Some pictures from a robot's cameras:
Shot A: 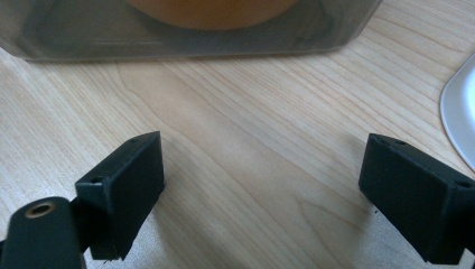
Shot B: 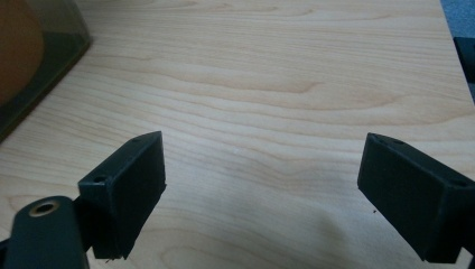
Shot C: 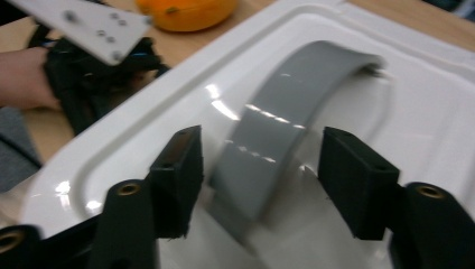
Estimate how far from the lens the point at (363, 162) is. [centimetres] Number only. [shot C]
7.3
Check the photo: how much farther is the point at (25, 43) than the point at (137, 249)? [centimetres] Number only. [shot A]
2.3
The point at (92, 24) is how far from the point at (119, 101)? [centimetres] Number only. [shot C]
13.5
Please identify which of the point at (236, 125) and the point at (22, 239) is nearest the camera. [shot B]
point at (22, 239)
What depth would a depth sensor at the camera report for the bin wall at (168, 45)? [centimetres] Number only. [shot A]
11.8
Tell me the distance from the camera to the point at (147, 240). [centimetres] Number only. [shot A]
9.1
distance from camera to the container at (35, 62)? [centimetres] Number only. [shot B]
17.8
